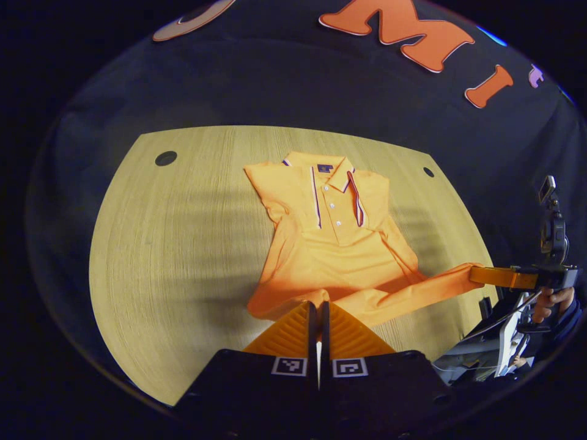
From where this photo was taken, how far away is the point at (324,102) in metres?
0.421

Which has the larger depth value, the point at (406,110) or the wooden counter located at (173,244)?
point at (406,110)

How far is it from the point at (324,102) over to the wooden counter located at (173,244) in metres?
0.503

